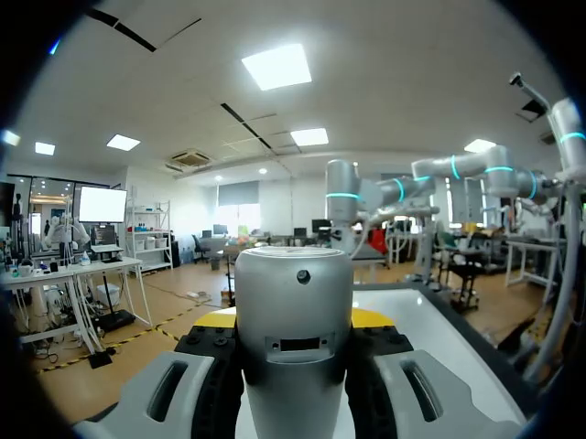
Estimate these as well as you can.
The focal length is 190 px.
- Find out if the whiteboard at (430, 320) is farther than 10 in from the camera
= yes
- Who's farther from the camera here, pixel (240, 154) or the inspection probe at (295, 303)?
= pixel (240, 154)
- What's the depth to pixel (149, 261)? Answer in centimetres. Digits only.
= 365.2
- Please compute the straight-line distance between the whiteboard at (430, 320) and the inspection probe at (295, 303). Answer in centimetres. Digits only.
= 56.2
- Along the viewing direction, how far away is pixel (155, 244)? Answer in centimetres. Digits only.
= 378.6
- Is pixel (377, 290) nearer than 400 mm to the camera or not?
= no
